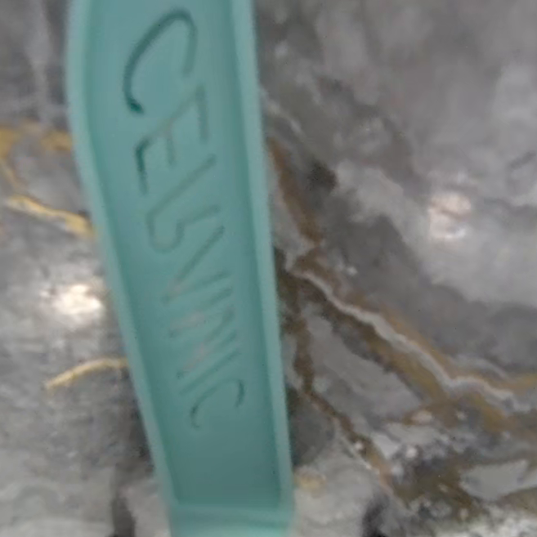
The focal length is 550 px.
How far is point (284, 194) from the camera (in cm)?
6.4
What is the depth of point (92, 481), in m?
0.090
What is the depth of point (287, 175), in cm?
6.3
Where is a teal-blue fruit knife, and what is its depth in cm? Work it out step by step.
Pixel: (181, 221)
Edge pixels: (109, 278), (273, 263)
Span in the image = sqrt((273 - 109)**2 + (278 - 263)**2) = 165 px
Physical span ~ 2.0 cm
Distance = focal length * physical span / span in the image = 550 * 2.0 / 165 = 6.7 cm
